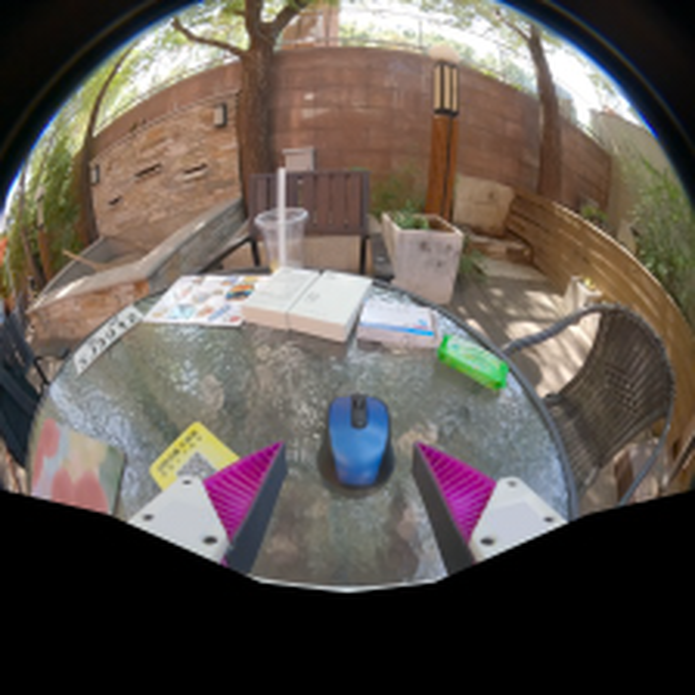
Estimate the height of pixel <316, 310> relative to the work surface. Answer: 2.6 cm
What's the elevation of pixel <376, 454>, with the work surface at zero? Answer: 3.5 cm
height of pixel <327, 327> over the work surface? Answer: 1.6 cm
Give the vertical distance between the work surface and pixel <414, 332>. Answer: 1.6 cm
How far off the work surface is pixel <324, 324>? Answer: 1.9 cm
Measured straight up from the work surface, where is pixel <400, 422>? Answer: 0.0 cm
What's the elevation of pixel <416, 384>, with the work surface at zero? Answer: 0.0 cm
